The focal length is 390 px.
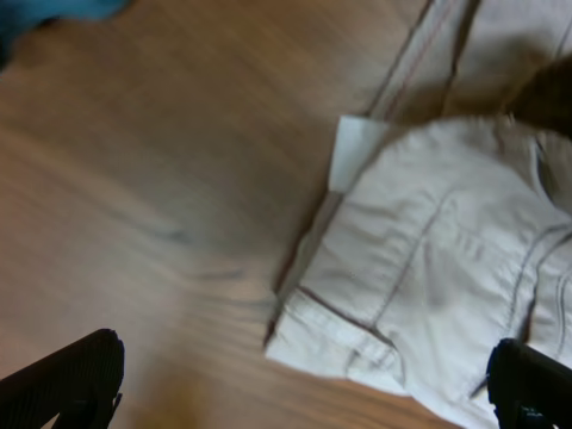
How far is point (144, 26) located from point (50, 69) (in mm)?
49

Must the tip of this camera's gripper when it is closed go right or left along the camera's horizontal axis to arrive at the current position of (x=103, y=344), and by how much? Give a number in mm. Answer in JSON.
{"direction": "left", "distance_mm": 46}

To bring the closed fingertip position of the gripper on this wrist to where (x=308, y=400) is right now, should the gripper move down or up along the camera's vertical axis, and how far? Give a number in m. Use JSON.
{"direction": "down", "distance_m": 0.087}

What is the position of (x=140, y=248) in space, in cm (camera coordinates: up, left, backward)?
(-1.8, 7.8, -21.3)

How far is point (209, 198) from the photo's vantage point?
0.201m

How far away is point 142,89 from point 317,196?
97 millimetres

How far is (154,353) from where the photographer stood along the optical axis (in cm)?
23.9

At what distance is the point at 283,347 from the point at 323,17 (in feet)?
0.577

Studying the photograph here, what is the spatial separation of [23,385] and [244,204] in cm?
14.1

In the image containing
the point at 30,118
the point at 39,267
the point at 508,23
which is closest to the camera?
the point at 508,23

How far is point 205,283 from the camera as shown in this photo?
220 mm

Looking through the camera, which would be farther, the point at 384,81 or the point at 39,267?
the point at 39,267

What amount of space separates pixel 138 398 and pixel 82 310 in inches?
2.79

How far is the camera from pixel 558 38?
167 millimetres

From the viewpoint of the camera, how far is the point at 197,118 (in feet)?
0.613

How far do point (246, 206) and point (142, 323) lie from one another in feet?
0.320

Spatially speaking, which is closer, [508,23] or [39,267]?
[508,23]

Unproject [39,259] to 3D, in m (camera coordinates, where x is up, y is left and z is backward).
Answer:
(-0.024, 0.134, -0.218)

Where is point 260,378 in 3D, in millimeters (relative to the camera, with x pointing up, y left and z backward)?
(-103, 16, -244)

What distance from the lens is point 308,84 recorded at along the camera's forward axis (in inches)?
7.05

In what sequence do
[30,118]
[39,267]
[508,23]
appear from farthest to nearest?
[39,267] → [30,118] → [508,23]

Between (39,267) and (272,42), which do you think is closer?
(272,42)

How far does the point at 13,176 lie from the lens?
201 mm

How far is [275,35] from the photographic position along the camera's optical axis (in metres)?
0.172

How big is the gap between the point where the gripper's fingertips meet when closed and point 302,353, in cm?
13.8

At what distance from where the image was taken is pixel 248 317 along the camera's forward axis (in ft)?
0.745

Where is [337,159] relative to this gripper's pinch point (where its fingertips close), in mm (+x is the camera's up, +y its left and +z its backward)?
(61, -21, -96)
